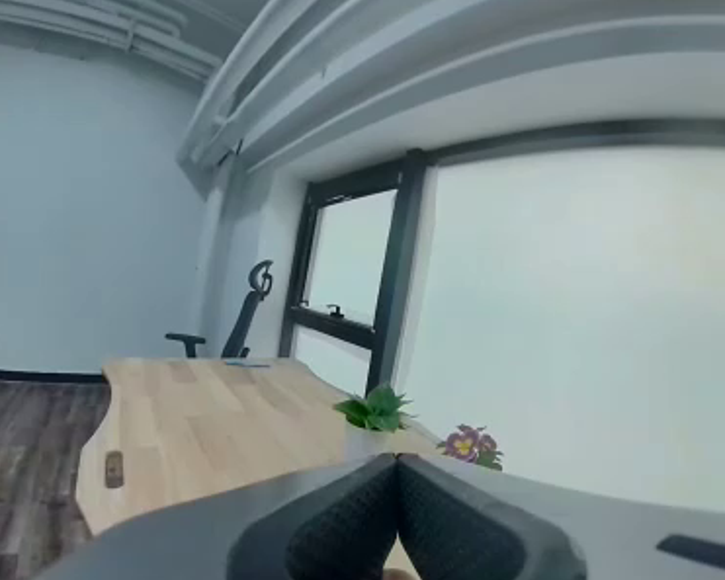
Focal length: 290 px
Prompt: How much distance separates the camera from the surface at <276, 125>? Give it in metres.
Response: That's 1.669m.

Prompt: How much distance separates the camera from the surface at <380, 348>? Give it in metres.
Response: That's 1.247m.

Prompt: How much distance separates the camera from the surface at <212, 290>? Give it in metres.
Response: That's 2.217m.

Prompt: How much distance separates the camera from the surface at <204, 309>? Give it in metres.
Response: That's 2.165m.

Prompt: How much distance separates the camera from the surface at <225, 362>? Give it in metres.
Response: That's 1.096m.

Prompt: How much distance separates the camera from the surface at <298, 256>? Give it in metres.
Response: That's 1.923m.

